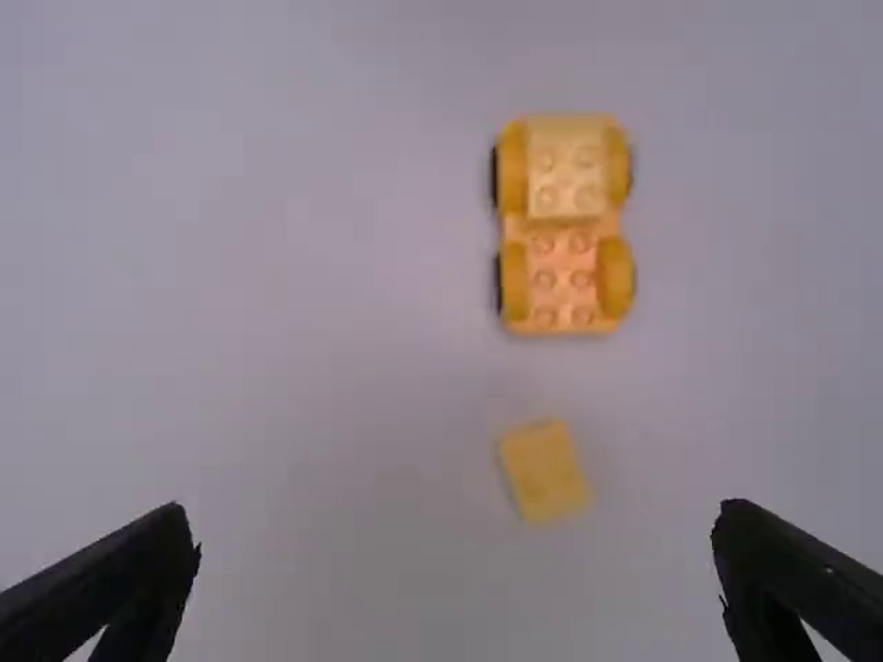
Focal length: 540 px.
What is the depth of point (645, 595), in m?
0.258
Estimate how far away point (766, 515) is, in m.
0.084
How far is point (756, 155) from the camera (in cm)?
25.3
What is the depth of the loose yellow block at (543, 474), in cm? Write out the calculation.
Real size ≈ 4.4 cm
Opposite edges: (528, 423), (556, 518)
Size in pixels = √((556 - 528)² + (518 - 423)²) = 99 px
Distance = focal length × real size / size in pixels = 540 × 4.4 / 99 = 24.0 cm
